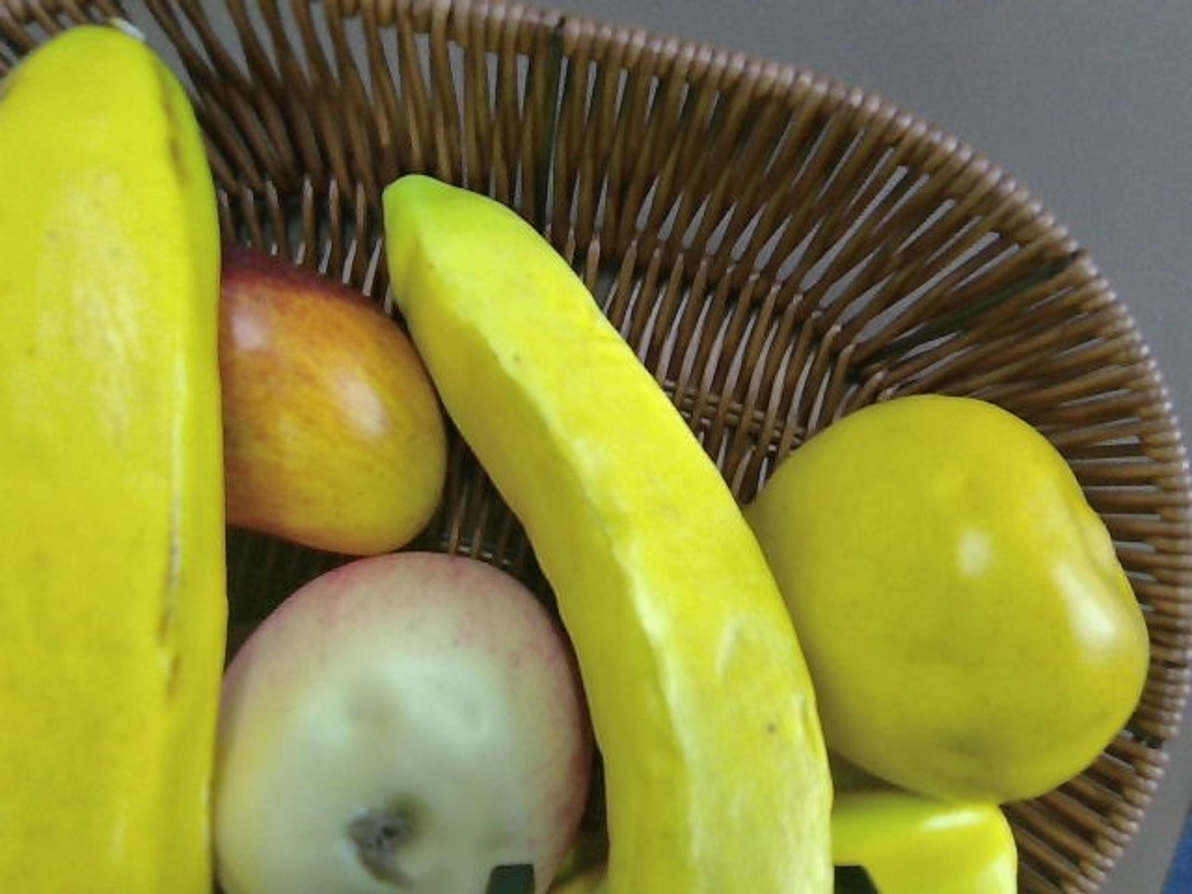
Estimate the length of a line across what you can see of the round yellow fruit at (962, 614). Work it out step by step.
True size ≈ 7.3 cm
Opposite edges: (887, 402), (1027, 795)
Size in the image = √((1027 - 887)² + (795 - 402)²) = 417 px
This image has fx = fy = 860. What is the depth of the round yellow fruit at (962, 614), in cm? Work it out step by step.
Distance = focal length × true size / size in the image = 860 × 7.3 / 417 = 15.1 cm
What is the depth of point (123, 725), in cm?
11.7
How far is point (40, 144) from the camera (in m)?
0.125
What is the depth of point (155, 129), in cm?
13.0
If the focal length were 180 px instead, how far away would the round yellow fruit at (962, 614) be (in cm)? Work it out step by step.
Distance = focal length × true size / size in the image = 180 × 7.3 / 417 = 3.2 cm
